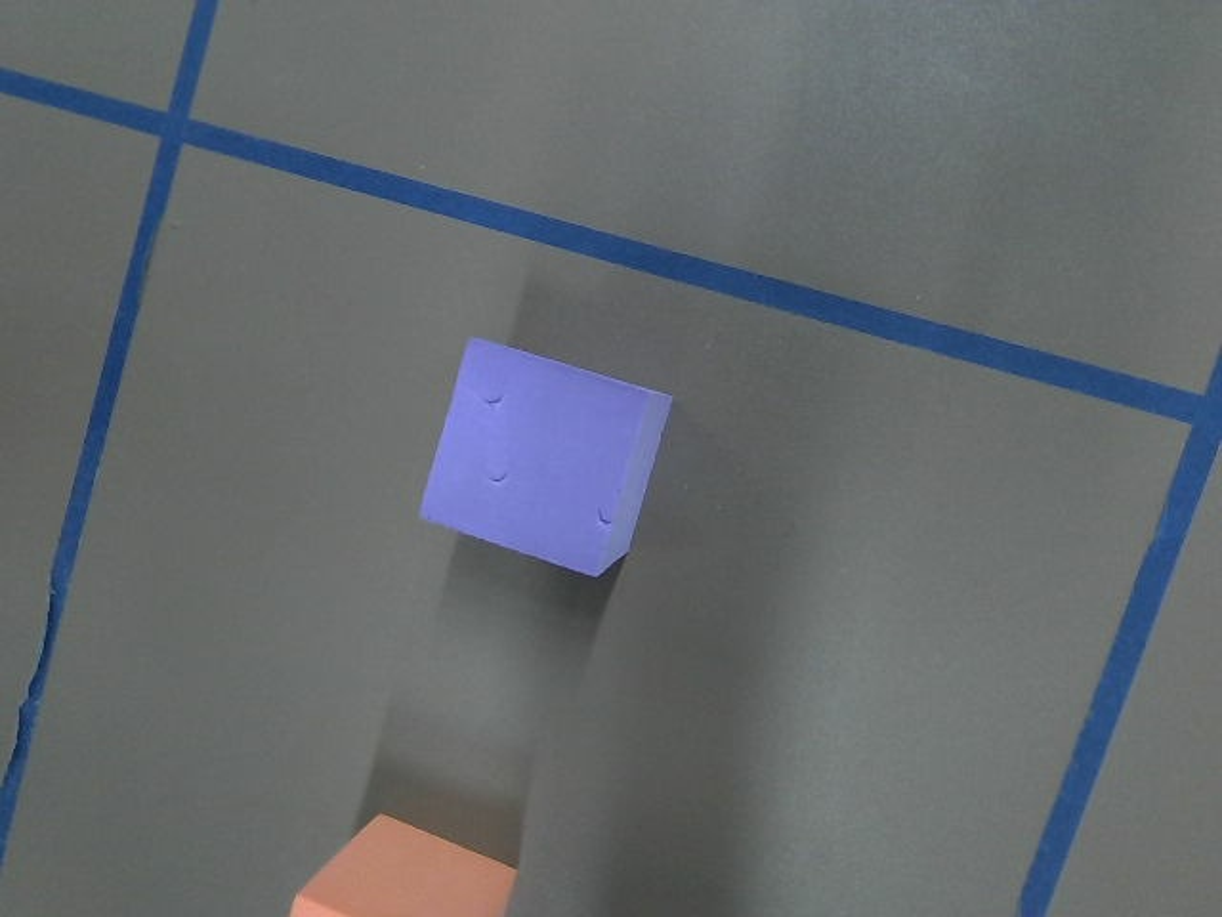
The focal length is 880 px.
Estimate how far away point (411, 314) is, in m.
0.344
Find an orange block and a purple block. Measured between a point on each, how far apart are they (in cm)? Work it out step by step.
Orange block: at (396, 870), depth ≈ 32.2 cm
Purple block: at (548, 444), depth ≈ 27.5 cm
Offset in the image plane ≈ 16.6 cm
Depth offset = 32.2 − 27.5 = 4.7 cm
Distance = √(offset in the image plane² + depth offset²) = √(16.6² + 4.7²) = 17.3 cm
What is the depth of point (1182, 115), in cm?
29.2
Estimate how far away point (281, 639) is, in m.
0.359
